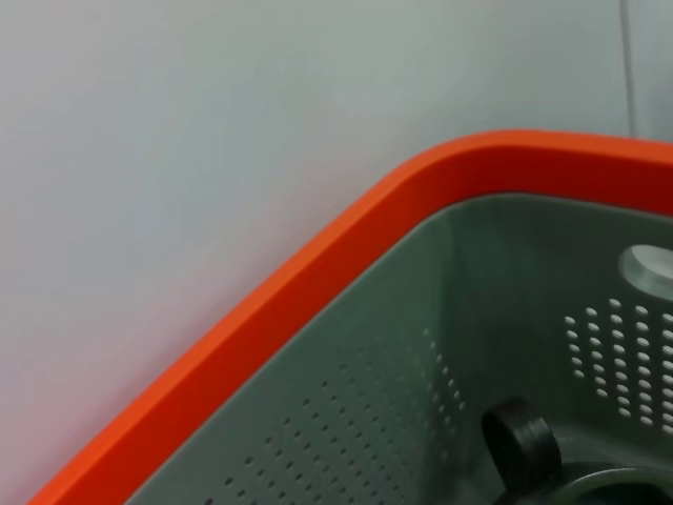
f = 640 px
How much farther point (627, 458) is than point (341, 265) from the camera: 8.3 centimeters.
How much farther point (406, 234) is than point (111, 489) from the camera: 4.4 centimeters.
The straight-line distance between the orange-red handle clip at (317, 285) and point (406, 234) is 4.4 centimeters.
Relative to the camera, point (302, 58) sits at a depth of 22.7 centimeters.
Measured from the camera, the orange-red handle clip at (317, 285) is 23.6 centimeters away.
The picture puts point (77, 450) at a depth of 21.9 centimeters.
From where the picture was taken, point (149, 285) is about 21.4 centimeters away.
